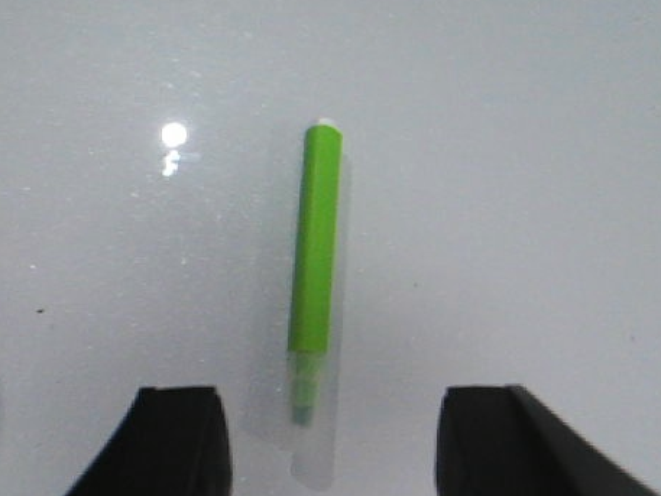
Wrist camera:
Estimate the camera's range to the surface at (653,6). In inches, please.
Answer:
approx. 13.0 in
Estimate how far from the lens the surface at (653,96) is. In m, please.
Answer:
approx. 0.313 m
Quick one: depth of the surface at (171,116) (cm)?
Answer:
approx. 31.4 cm
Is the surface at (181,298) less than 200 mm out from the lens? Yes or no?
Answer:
no
